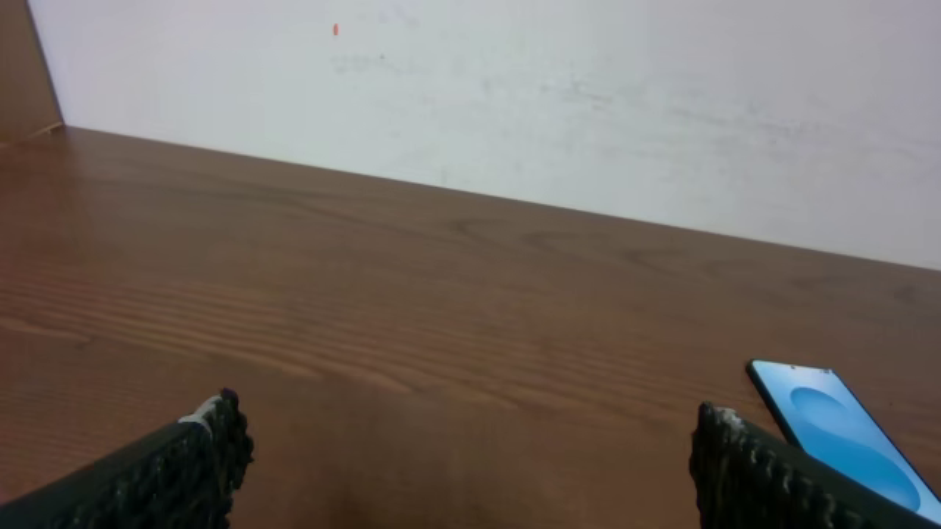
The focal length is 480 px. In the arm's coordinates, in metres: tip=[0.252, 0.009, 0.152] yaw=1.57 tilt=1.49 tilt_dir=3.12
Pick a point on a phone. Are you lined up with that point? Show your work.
Phone: at (828, 425)
Going straight down, the gripper lands: below the picture
Error right in the picture ≈ 0.279 m
Error up in the picture ≈ 0.164 m
Picture right, in the arm's axes = (cos(yaw), sin(yaw)) = (cos(1.57), sin(1.57)) = (0.001, 1.000)
Picture up, in the arm's axes = (-sin(yaw), cos(yaw)) = (-1.000, 0.001)
Move = error right * picture right + error up * picture up = 0.279 * (0.001, 1.000) + 0.164 * (-1.000, 0.001) = (-0.164, 0.279) m
Target = tip + move = (0.252, 0.009) + (-0.164, 0.279) = (0.088, 0.288) m
Length of the move = sqrt((-0.164)^2 + 0.279^2) = 0.324 m
Lined up (within 0.02 m)? 0.324 >= 0.02, so no
